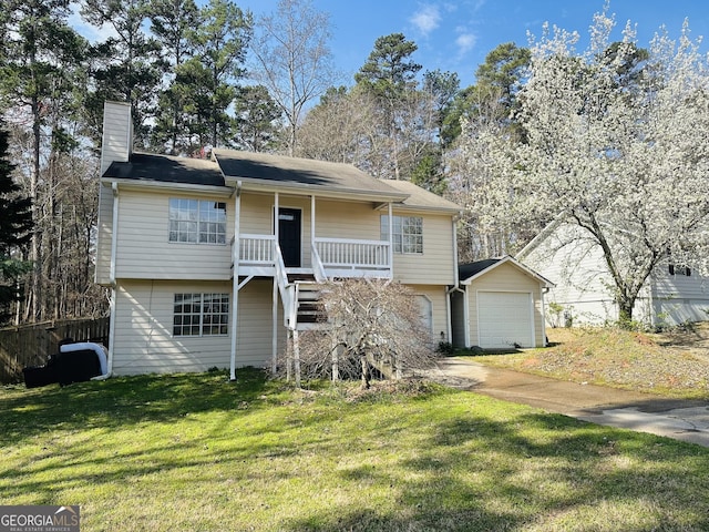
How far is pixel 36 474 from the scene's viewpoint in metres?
4.93

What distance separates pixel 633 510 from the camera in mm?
3496

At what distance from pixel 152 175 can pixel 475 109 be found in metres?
23.7

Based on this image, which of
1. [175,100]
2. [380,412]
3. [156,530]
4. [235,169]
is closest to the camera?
[156,530]

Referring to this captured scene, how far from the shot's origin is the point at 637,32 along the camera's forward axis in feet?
45.6

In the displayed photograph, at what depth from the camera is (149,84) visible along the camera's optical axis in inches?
1021

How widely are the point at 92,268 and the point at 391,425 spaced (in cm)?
2439

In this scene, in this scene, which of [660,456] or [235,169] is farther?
[235,169]

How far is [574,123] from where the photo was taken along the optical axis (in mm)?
13359

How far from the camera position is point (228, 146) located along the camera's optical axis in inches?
1107

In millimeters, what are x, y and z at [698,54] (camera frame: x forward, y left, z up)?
(13312, -10409, 6386)

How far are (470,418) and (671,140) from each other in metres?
11.3

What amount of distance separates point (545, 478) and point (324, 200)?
35.1 ft

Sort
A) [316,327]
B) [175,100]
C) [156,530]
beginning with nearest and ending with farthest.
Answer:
[156,530] < [316,327] < [175,100]

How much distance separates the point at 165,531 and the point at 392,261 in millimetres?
10814

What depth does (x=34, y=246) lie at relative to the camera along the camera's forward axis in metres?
19.2

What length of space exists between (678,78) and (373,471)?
14879 mm

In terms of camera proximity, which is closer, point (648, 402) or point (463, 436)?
point (463, 436)

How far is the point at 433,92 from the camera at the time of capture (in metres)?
32.2

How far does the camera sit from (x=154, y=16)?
26.9 metres

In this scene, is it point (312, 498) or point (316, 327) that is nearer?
point (312, 498)

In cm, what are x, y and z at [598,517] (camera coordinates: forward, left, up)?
(343, -190, -195)

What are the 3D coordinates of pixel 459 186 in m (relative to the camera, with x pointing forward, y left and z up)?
(28.27, -6.73, 5.09)
